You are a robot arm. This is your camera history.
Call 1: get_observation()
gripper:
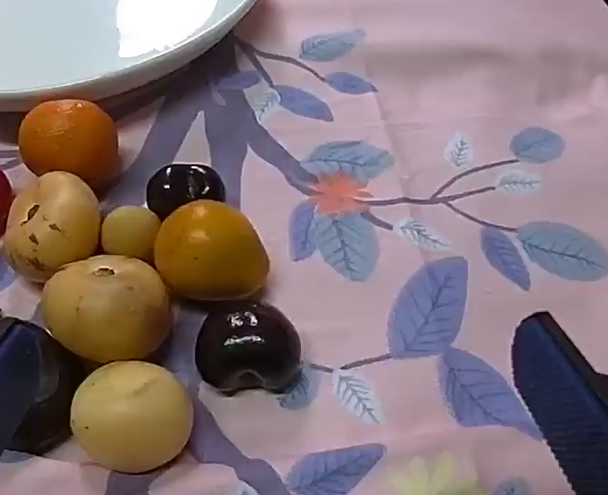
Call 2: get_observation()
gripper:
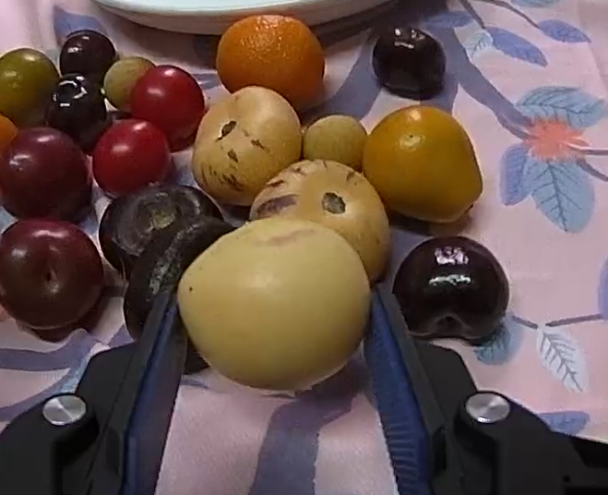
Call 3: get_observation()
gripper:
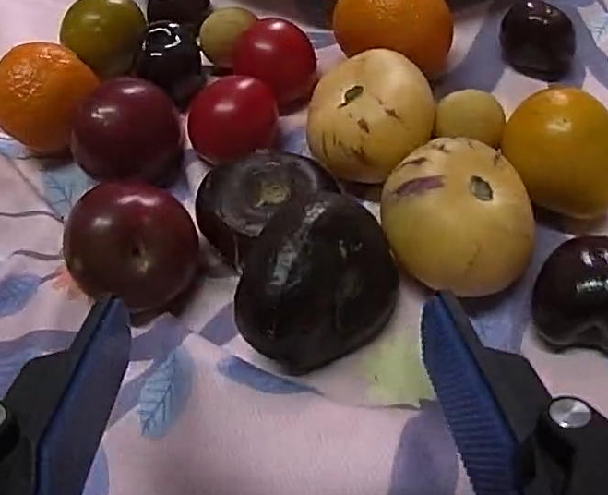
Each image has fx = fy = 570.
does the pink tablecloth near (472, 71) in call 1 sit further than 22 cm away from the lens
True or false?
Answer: True.
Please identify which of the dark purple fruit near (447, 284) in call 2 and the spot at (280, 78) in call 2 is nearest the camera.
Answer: Pretty sure it's the dark purple fruit near (447, 284) in call 2.
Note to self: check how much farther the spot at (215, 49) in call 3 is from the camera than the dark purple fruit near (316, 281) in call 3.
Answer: 7.3 cm behind.
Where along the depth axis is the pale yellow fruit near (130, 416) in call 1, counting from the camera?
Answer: The depth is 16.0 cm.
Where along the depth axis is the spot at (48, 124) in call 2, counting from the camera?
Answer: Close to 23.0 cm.
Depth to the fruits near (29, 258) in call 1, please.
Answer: Looks like 19.2 cm.
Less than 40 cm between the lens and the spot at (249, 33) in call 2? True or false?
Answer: True.
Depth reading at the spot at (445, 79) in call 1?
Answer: The depth is 30.1 cm.
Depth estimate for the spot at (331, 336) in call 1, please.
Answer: I'd estimate 21.3 cm.
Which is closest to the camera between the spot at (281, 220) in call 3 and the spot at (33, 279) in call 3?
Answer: The nearer one is the spot at (281, 220) in call 3.
